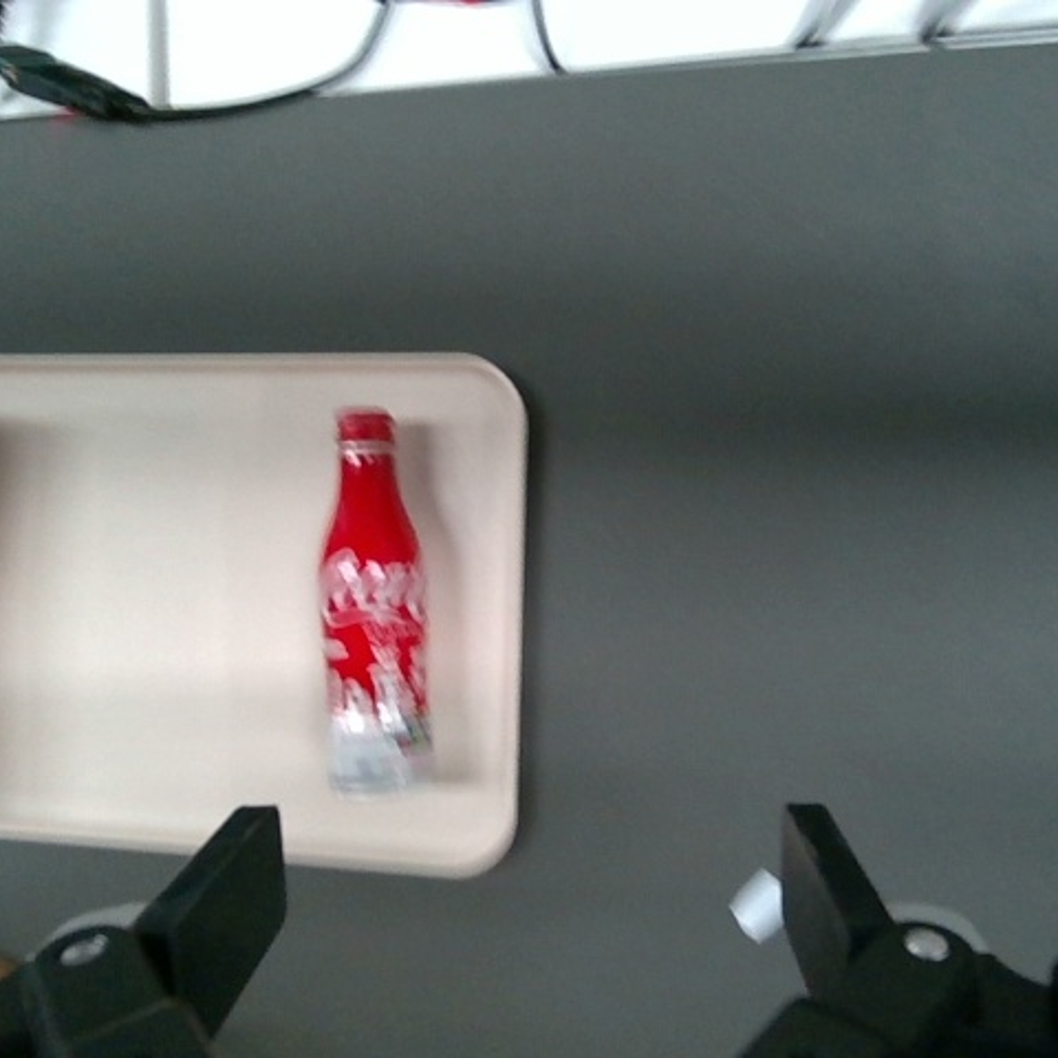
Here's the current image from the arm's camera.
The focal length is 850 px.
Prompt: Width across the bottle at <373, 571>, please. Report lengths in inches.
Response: 2.0 in.

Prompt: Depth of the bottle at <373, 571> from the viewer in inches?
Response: 16.6 in.

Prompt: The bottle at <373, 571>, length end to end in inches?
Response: 7.7 in.

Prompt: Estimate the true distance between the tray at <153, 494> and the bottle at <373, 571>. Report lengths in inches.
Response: 6.1 in.

